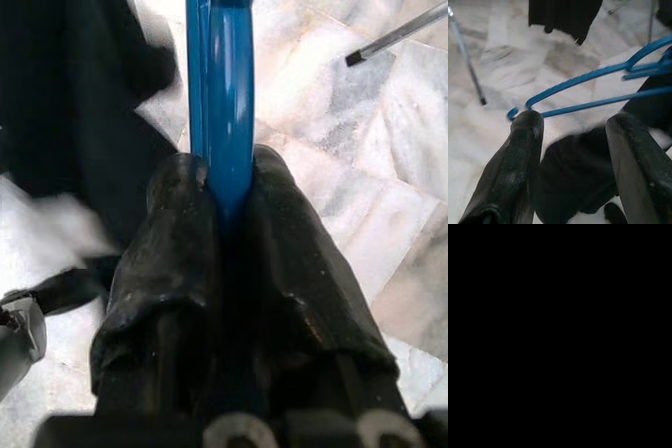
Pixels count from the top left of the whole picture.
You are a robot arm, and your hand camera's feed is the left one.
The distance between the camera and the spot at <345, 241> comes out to 79.5 cm.
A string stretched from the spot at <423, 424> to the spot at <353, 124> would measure 81.0 cm.
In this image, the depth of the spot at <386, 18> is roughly 81.0 cm.
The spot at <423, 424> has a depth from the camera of 6.2 cm.
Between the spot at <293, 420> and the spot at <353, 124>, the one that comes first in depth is the spot at <293, 420>.
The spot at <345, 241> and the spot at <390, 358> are 75.7 cm apart.
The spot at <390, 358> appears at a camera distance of 7.1 cm.
